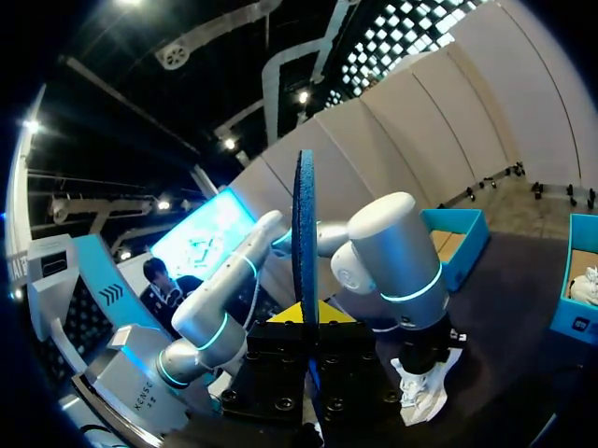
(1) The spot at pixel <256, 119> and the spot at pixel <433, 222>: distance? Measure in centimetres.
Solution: approx 537.0 centimetres
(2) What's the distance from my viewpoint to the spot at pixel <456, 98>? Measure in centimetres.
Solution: Around 144.1 centimetres.
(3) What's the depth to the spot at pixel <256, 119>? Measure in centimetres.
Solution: It's about 471.6 centimetres away.
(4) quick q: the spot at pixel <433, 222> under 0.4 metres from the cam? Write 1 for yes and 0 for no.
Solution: 0
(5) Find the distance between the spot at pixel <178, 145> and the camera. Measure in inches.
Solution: Approximately 150.9 inches.
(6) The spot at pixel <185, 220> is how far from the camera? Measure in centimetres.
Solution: 159.7 centimetres or so.
